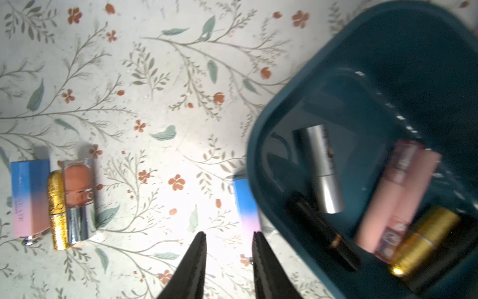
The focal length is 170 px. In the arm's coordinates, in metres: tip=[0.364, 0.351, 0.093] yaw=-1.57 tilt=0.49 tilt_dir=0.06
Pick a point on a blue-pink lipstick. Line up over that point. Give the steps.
Blue-pink lipstick: pixel (246, 204)
Spot straight below the gripper: (235, 207)
Error right in the image: about 0.010 m
Error up in the image: about 0.002 m
Image right, in the arm's axes = (cos(yaw), sin(yaw)) = (cos(-1.57), sin(-1.57)) = (0.001, -1.000)
Image up, in the arm's axes = (-sin(yaw), cos(yaw)) = (1.000, 0.001)
Move = error right * image right + error up * image up = 0.010 * (0.001, -1.000) + 0.002 * (1.000, 0.001) = (0.002, -0.010) m
New position = tip + move = (0.364, 0.351) + (0.002, -0.010) = (0.366, 0.341) m
Length of the move = sqrt(0.002^2 + (-0.010)^2) = 0.010 m
Lined up before moving (within 0.02 m)? 0.010 < 0.02, so yes
